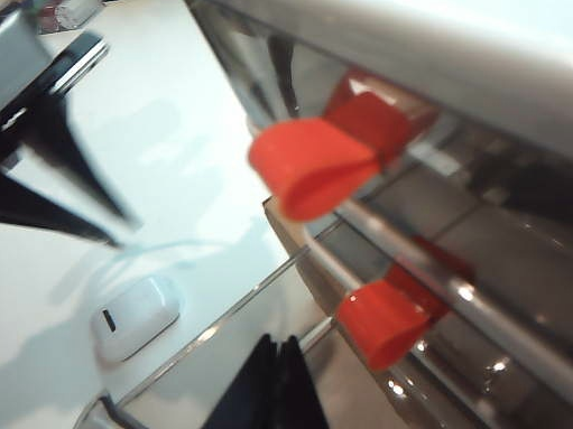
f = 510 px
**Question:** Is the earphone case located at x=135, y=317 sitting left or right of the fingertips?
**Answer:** Left.

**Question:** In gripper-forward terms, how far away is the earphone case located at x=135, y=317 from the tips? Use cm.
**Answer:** 18.5 cm.

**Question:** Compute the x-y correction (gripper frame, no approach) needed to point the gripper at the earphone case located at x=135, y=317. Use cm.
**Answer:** 13.1 cm to the left, 20.3 cm down.

